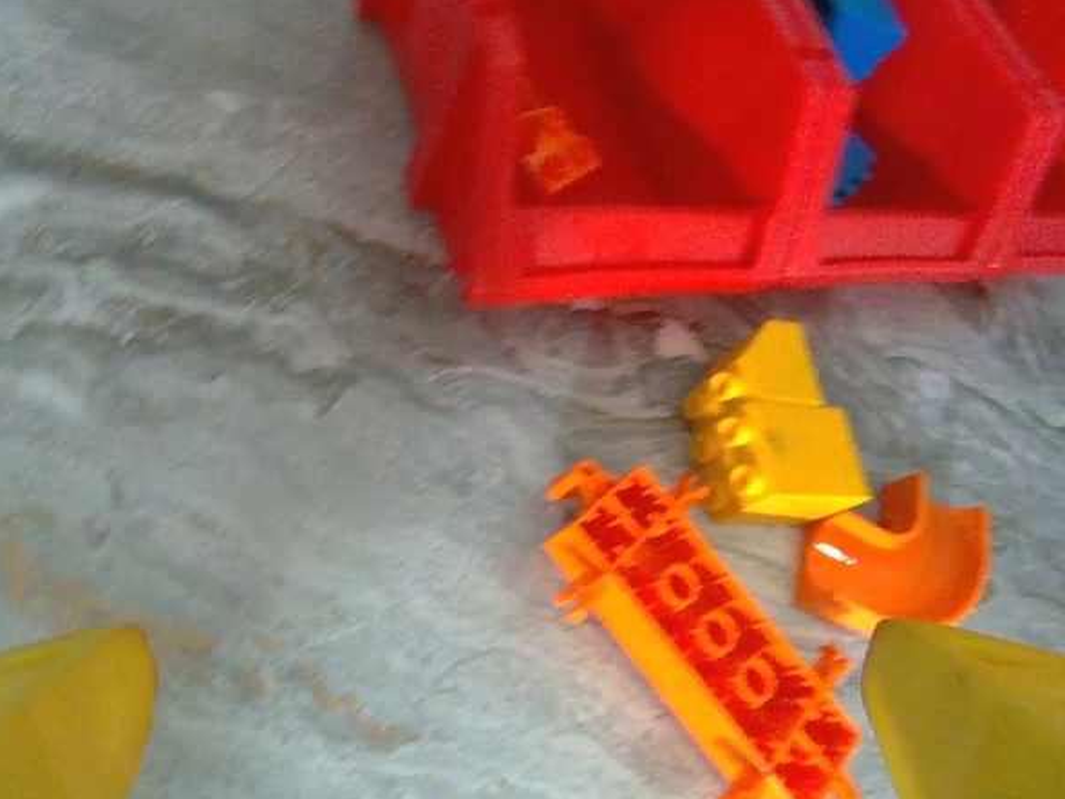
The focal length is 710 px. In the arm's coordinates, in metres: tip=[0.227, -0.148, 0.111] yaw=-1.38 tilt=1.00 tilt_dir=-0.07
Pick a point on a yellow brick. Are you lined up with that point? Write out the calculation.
Yellow brick: at (778, 461)
Spot straight below the gripper: (354, 720)
Offset right in the picture ≈ 0.114 m
Offset up in the picture ≈ 0.073 m
Picture right, in the arm's axes = (cos(yaw), sin(yaw)) = (cos(-1.38), sin(-1.38)) = (0.190, -0.982)
Picture up, in the arm's axes = (-sin(yaw), cos(yaw)) = (0.982, 0.190)
Move = offset right · picture right + offset up · picture up = 0.114 · (0.190, -0.982) + 0.073 · (0.982, 0.190) = (0.093, -0.098) m
Target = tip + move = (0.227, -0.148) + (0.093, -0.098) = (0.320, -0.246) m
Length of the move = √(0.093² + (-0.098)²) = 0.135 m
Lined up (within 0.02 m)? 0.135 ≥ 0.02, so no
